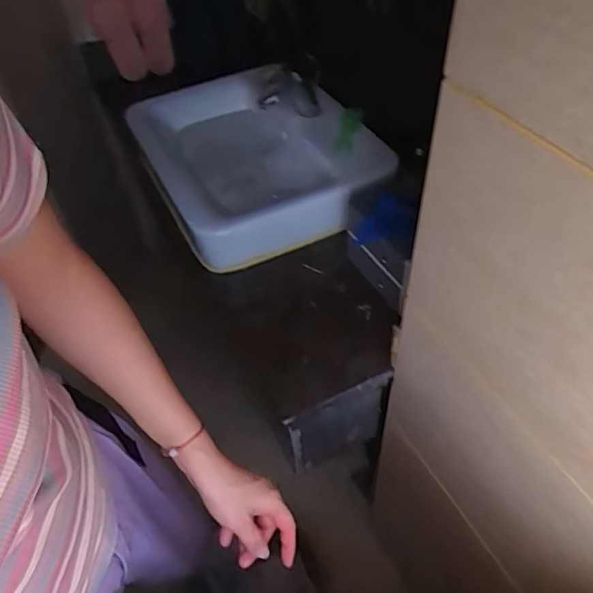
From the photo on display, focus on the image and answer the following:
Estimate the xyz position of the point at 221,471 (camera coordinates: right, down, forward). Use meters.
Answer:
(-0.072, 0.168, 0.515)

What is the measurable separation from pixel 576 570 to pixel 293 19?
54.16 inches

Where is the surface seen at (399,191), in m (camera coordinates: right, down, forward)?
(0.176, -0.178, 0.911)

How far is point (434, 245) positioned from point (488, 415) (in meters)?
0.222

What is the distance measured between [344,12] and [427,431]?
98.0 cm

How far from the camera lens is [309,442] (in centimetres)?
88.9

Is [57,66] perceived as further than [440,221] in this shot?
Yes

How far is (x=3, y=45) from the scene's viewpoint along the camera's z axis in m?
1.516

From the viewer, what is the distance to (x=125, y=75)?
1549 millimetres

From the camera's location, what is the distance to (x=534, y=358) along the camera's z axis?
0.521 metres

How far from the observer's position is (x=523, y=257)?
48.9 centimetres

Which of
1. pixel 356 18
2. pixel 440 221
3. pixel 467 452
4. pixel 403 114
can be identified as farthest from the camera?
pixel 403 114

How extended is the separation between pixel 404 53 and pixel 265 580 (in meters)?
1.230

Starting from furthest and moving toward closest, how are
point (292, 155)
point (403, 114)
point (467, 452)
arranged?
point (403, 114), point (292, 155), point (467, 452)

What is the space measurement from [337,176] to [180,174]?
1.056ft

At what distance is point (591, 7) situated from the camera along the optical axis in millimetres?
344

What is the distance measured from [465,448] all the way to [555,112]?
502mm

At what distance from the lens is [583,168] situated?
0.392 metres

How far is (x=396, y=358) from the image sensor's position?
816 millimetres

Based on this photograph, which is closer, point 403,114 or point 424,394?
point 424,394

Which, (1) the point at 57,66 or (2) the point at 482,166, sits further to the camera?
(1) the point at 57,66

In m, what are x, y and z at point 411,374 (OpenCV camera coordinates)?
(0.170, 0.115, 0.792)

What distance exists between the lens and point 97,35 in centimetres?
150.8
